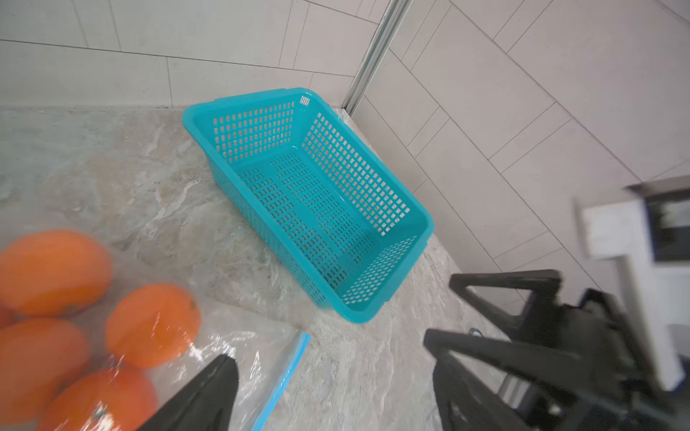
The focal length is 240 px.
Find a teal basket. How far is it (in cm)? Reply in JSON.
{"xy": [346, 226], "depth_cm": 47.1}
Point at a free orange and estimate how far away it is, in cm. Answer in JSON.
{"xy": [154, 322], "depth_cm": 23.0}
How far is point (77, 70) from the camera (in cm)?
35.4
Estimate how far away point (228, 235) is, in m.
0.363
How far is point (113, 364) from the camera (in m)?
0.211
